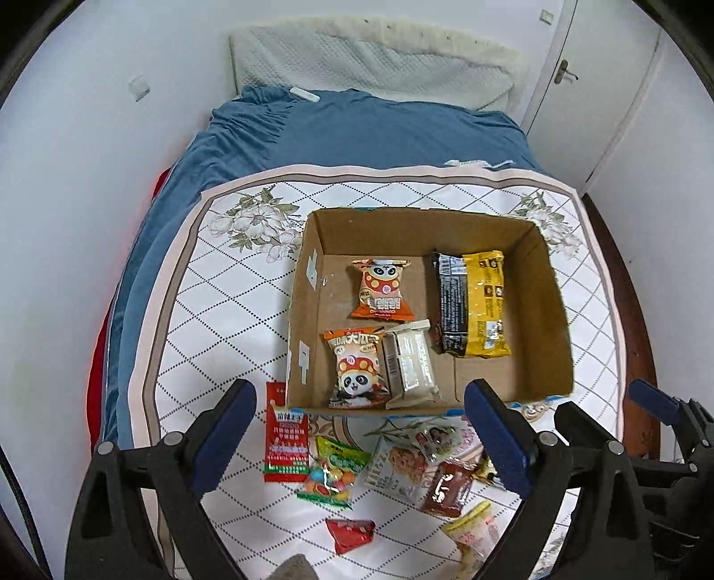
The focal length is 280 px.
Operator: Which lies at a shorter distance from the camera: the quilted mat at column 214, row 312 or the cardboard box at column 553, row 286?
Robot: Pretty sure it's the cardboard box.
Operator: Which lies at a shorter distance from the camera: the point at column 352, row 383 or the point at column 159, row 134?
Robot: Pretty sure it's the point at column 352, row 383.
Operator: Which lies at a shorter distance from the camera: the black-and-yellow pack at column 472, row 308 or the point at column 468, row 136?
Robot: Pretty sure it's the black-and-yellow pack at column 472, row 308.
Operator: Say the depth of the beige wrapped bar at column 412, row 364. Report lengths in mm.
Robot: Approximately 343 mm.
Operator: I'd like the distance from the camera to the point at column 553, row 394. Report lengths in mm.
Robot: Around 279 mm.
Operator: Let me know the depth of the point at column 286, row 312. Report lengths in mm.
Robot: Looks like 382 mm.
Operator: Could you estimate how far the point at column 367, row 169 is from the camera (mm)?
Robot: 482 mm, roughly.
